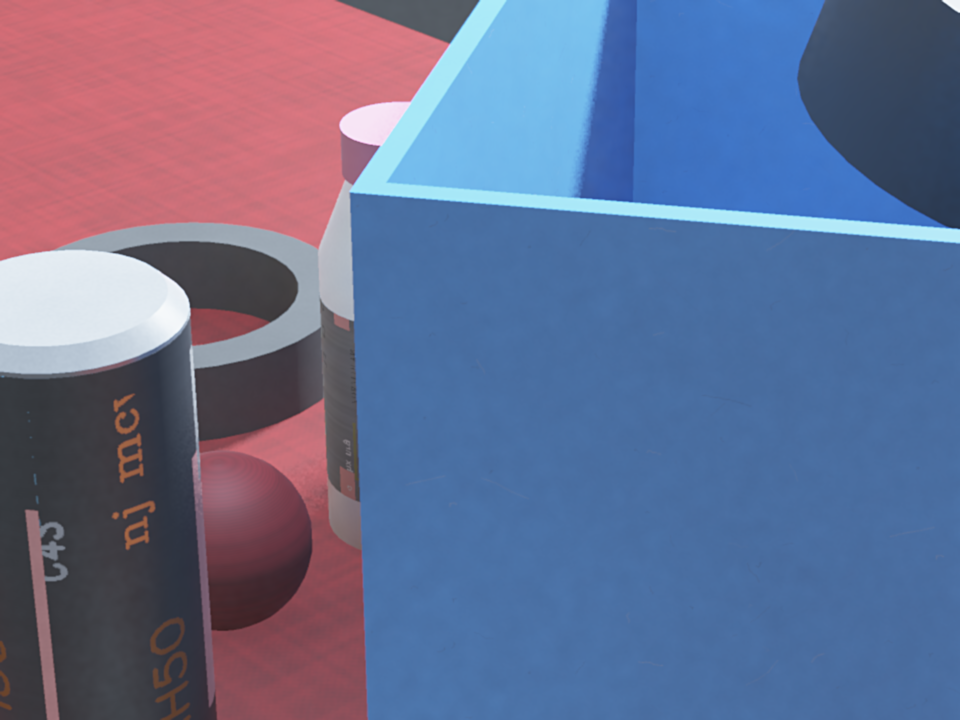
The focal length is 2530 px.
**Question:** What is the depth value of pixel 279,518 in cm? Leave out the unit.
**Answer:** 62.8

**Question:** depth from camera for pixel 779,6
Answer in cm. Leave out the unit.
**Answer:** 74.4

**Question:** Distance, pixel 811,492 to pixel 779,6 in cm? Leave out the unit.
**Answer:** 29.7

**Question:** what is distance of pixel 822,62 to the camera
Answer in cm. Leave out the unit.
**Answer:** 60.1

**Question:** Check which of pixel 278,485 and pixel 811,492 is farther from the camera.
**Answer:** pixel 278,485

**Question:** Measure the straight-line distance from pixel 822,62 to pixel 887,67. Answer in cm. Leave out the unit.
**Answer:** 2.7

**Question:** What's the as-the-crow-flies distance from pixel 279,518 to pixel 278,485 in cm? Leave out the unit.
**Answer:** 1.0

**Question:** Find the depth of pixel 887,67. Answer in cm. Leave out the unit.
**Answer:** 57.7

